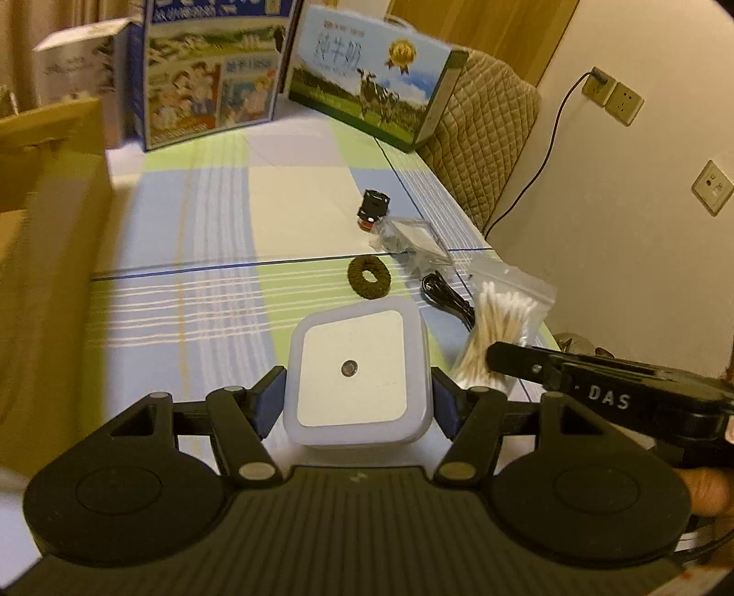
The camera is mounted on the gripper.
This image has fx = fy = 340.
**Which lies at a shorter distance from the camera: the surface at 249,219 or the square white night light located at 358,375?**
Looks like the square white night light located at 358,375.

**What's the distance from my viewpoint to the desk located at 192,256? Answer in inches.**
About 11.8 in.

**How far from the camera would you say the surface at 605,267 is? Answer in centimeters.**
Depth: 67.2 cm.

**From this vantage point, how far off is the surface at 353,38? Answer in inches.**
Close to 17.7 in.

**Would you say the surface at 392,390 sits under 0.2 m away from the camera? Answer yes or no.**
Yes.

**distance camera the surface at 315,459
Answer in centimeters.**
Its depth is about 21.0 cm.

